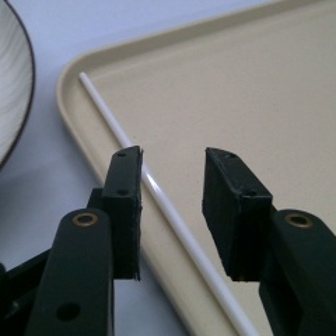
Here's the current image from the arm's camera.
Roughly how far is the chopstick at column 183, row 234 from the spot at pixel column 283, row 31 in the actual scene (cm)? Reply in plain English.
As the crow flies, the chopstick at column 183, row 234 to the spot at pixel column 283, row 31 is 19.0 cm.
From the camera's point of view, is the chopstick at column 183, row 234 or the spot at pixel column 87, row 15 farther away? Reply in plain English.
As for the spot at pixel column 87, row 15 and the chopstick at column 183, row 234, the farther away is the spot at pixel column 87, row 15.
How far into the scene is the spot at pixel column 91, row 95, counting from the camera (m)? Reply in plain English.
From the viewpoint of this photo, the spot at pixel column 91, row 95 is 0.160 m away.
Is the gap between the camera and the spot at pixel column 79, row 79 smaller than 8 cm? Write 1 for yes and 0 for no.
0
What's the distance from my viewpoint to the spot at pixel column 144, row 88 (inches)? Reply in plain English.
The estimated depth of the spot at pixel column 144, row 88 from the camera is 6.9 in.
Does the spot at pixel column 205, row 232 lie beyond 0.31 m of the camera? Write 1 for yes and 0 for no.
0
